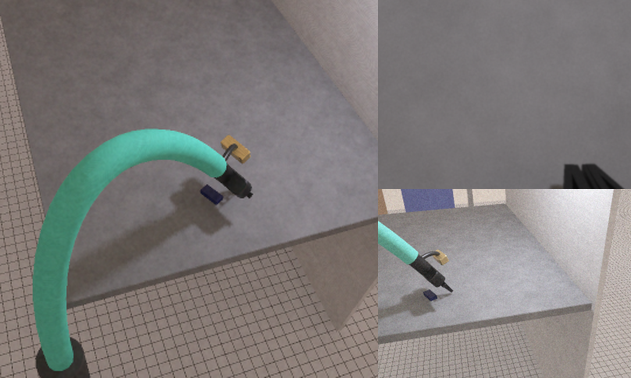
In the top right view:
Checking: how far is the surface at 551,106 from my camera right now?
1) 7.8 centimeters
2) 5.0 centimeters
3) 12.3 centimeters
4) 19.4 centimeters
3
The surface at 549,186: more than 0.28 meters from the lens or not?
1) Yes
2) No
2
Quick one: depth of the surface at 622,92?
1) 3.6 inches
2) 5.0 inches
2
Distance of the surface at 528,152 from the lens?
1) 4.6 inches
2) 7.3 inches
1
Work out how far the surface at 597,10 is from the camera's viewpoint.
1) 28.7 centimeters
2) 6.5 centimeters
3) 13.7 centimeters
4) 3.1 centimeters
3
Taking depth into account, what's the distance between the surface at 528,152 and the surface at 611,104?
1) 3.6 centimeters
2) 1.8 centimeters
1
